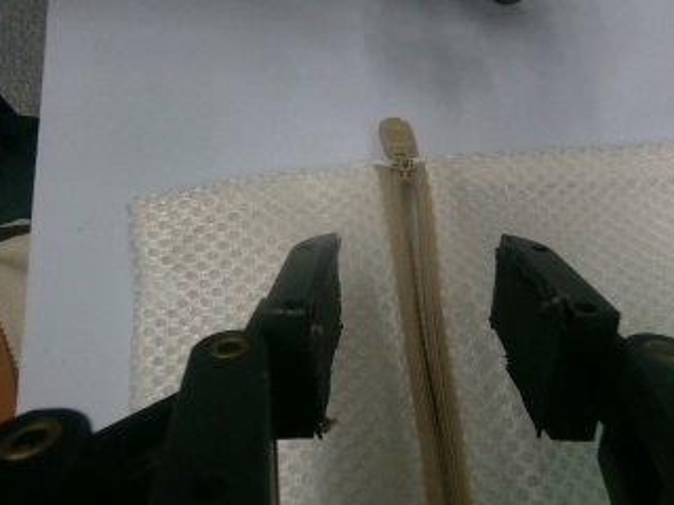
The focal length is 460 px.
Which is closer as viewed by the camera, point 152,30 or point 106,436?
point 106,436

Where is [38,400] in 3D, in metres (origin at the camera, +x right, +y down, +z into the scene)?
(-0.084, 0.042, 0.136)

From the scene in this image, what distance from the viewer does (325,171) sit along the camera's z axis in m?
0.147

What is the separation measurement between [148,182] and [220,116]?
0.032 meters

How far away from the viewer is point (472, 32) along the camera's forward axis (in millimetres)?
162

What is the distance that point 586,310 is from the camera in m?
0.071

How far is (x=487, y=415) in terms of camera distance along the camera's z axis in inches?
4.77

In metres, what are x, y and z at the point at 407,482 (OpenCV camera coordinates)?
(0.019, 0.060, 0.119)

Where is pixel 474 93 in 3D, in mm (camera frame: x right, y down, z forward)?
(48, -55, 155)

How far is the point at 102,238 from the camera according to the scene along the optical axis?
147 mm

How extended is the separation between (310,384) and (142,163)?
109 millimetres

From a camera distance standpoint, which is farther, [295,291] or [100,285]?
[100,285]

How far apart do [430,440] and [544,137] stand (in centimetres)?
10.4

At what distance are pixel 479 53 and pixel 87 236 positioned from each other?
14.4 centimetres

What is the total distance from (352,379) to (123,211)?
8.9cm

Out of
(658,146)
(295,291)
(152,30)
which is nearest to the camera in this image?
(295,291)

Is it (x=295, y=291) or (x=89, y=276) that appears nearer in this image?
(x=295, y=291)

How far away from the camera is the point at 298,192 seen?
14.4 centimetres

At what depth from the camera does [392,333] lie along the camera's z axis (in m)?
0.130

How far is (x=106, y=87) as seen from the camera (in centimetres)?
16.1

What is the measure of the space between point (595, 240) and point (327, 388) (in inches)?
3.87

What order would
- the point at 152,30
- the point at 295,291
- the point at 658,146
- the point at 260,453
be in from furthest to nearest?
the point at 152,30
the point at 658,146
the point at 295,291
the point at 260,453

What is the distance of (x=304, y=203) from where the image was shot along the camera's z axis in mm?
142
